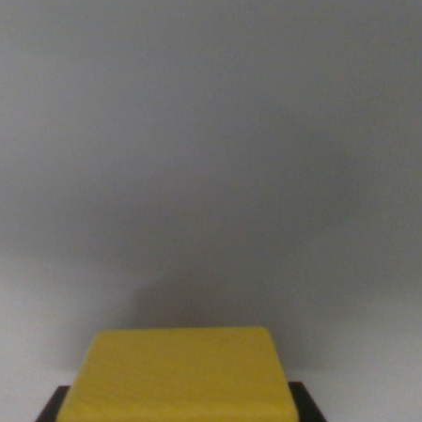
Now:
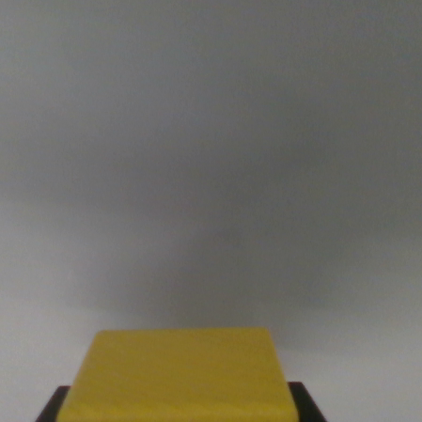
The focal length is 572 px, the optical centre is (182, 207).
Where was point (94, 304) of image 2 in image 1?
[78, 295]
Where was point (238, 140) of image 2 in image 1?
[243, 107]
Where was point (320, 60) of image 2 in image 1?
[338, 14]
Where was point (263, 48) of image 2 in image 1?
out of view
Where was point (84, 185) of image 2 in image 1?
[65, 159]
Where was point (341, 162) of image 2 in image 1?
[362, 132]
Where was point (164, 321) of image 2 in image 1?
[157, 316]
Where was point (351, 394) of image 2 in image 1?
[372, 399]
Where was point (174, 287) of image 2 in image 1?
[169, 276]
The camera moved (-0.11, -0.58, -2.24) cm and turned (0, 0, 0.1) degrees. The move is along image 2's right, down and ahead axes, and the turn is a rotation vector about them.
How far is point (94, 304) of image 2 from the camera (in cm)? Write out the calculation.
Same point in image 1: (78, 295)
Lens distortion: small
Without the rotation = (78, 295) rotated by (0, 0, -0.1) degrees = (78, 295)
Shift in x = 78 − 94 = -16 px
Pixels from centre = 78 − 182 = -104 px
Depth = (focal length × move right − pixels from centre × move ahead) ÷ shift = (572 × (-0.11) − (-104) × (-2.24)) ÷ (-16) = (-62.92 − 232.96) ÷ (-16) = -295.88 ÷ (-16) = 18.5 cm
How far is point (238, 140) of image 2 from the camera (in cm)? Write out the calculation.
Same point in image 1: (243, 107)
Lens distortion: small
Without the rotation = (243, 107) rotated by (0, 0, -0.1) degrees = (243, 107)
Shift in y = 107 − 140 = -33 px
Pixels from centre = 107 − 207 = -100 px
Depth = (focal length × move down − pixels from centre × move ahead) ÷ shift = (572 × (-0.58) − (-100) × (-2.24)) ÷ (-33) = (-331.76 − 224) ÷ (-33) = -555.76 ÷ (-33) = 16.8 cm
